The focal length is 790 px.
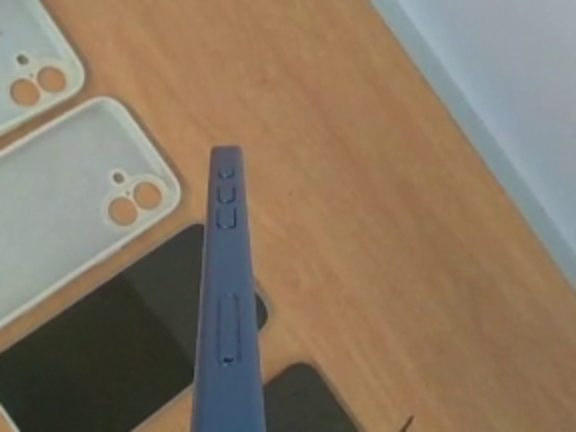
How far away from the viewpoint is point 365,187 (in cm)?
49.8

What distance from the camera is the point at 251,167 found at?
46.4 cm

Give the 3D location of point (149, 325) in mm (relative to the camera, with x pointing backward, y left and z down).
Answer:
(-401, 72, 56)

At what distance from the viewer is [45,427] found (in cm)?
36.3

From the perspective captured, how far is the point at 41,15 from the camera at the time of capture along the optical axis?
1.392 ft

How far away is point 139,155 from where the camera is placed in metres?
0.431

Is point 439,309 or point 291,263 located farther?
point 439,309

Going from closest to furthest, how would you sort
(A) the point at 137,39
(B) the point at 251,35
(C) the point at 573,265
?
(A) the point at 137,39 → (B) the point at 251,35 → (C) the point at 573,265

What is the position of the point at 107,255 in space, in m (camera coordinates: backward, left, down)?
(-0.402, 0.094, 0.020)

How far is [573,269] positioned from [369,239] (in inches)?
6.99

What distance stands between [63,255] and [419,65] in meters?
0.292

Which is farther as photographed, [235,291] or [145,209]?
[145,209]

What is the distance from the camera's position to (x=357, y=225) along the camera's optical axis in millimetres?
487

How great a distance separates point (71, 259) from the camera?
395mm

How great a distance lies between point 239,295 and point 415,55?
46.8cm

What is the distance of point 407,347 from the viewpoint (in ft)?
1.565

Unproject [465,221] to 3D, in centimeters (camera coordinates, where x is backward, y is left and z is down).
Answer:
(-52.6, -11.5, 0.4)

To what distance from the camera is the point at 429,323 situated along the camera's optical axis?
490mm

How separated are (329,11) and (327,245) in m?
0.162

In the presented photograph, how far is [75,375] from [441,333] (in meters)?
0.229

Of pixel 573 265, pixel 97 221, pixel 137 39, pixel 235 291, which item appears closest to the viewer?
pixel 235 291

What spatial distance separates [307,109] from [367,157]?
0.049 meters

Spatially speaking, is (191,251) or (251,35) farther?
(251,35)
